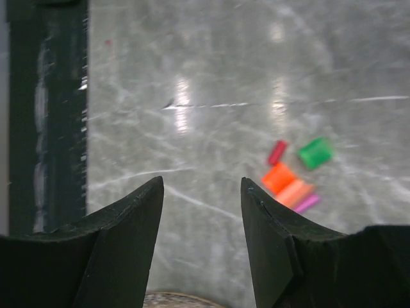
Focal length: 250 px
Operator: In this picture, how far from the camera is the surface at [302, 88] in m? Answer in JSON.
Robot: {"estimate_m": 0.297}
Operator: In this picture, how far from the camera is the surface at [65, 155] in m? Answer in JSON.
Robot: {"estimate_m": 0.340}
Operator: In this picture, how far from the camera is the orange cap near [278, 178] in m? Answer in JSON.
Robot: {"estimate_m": 0.285}
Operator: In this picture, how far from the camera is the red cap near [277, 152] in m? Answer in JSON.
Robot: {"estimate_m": 0.290}
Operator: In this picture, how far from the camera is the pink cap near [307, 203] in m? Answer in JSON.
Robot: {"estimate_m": 0.280}
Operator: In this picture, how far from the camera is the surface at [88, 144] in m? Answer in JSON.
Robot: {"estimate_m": 0.337}
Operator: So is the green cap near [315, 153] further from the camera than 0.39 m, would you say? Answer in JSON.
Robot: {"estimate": false}
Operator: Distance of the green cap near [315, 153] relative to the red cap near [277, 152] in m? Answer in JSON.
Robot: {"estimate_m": 0.042}
